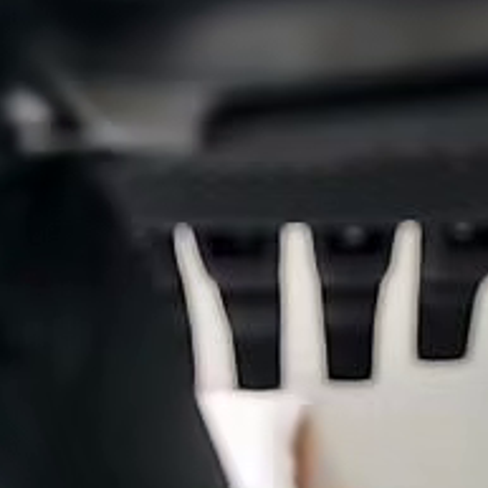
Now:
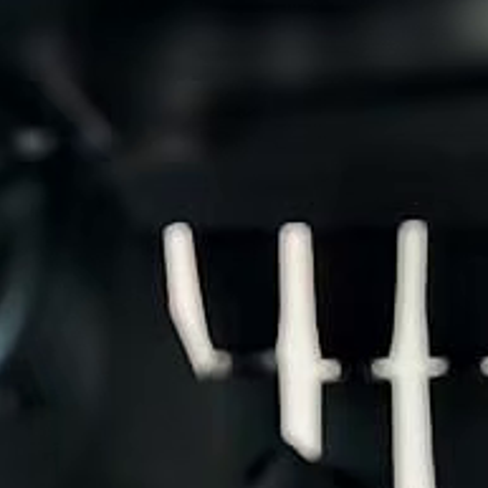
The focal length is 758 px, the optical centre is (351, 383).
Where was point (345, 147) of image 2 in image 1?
on the gripper
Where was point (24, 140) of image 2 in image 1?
on the gripper
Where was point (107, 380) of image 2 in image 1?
on the gripper
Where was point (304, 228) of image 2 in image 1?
on the gripper
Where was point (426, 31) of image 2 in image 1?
on the gripper
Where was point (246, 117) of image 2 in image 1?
on the gripper
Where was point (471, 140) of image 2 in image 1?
on the gripper
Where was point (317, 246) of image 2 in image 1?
on the gripper
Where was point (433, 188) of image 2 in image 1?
on the gripper
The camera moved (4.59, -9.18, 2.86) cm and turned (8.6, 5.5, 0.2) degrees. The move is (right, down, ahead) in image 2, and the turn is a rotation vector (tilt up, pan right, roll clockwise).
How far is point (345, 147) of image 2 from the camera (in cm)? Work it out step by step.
Same point in image 1: it moves with the camera, so can't triangulate
Depth by eye ≈ 7.2 cm
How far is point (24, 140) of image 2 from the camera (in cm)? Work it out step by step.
Same point in image 1: it moves with the camera, so can't triangulate
Depth by eye ≈ 5.7 cm
